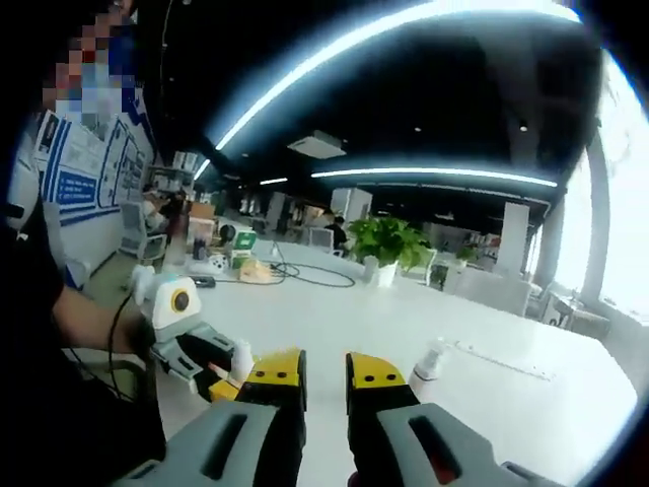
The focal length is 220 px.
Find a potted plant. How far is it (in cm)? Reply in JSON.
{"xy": [386, 238], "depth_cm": 86.7}
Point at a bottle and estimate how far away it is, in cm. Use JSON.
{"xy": [427, 370], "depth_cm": 19.7}
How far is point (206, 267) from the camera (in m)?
0.616
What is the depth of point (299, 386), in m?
0.075
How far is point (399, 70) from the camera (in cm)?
161.8
